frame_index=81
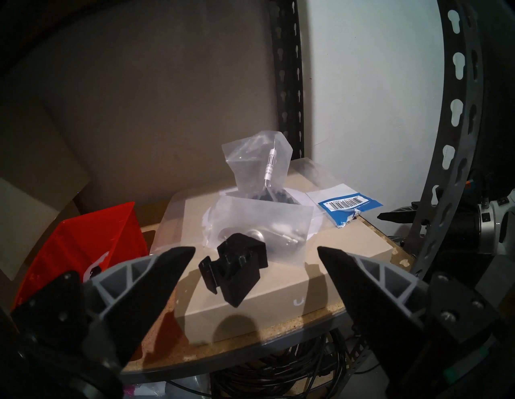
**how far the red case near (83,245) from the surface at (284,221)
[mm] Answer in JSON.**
{"estimate_mm": 250}

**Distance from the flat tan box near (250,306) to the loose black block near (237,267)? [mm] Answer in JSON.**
{"estimate_mm": 33}

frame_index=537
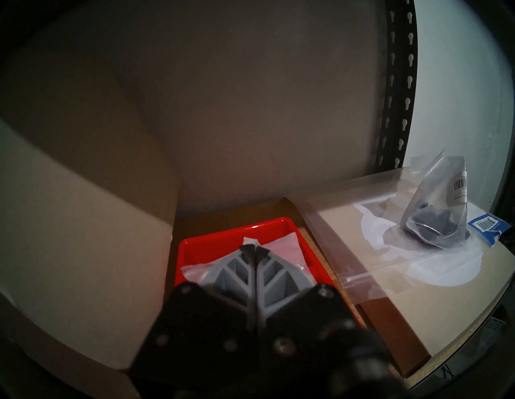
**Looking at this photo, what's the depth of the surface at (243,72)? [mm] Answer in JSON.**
{"estimate_mm": 260}

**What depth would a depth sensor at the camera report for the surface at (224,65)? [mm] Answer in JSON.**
{"estimate_mm": 249}

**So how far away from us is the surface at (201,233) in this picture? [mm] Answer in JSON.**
{"estimate_mm": 303}

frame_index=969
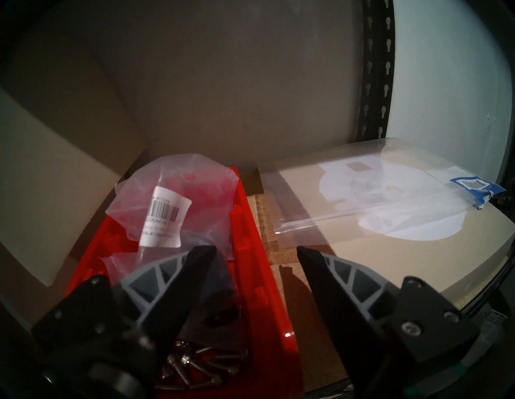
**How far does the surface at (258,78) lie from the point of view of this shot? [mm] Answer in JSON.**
{"estimate_mm": 289}

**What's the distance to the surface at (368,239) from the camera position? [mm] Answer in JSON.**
{"estimate_mm": 125}

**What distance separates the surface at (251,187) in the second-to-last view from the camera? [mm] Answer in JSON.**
{"estimate_mm": 353}

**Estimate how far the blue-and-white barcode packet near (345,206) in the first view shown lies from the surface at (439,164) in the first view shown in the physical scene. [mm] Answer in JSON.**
{"estimate_mm": 96}

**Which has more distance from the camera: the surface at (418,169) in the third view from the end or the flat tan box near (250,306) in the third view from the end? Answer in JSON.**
{"estimate": "surface at (418,169) in the third view from the end"}

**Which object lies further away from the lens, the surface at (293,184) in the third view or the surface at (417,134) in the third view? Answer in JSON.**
{"estimate": "surface at (417,134) in the third view"}

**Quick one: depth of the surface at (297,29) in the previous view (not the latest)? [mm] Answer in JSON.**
{"estimate_mm": 243}

